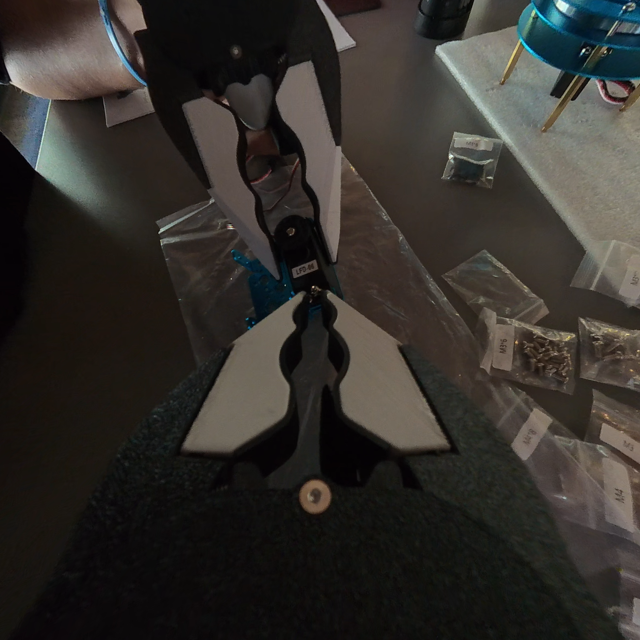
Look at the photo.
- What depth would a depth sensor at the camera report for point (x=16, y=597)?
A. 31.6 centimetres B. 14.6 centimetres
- B. 14.6 centimetres
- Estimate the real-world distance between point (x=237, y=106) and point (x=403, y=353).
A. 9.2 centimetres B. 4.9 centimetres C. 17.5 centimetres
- C. 17.5 centimetres
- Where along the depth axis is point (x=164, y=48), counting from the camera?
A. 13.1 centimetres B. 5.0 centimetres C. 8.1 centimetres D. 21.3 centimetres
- A. 13.1 centimetres
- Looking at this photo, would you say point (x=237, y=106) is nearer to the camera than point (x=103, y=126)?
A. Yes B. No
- A. Yes
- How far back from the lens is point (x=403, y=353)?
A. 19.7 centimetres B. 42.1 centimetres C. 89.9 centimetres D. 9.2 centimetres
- D. 9.2 centimetres
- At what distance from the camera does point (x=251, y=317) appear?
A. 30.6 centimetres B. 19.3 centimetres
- B. 19.3 centimetres
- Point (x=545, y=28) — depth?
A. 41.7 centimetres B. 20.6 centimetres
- B. 20.6 centimetres
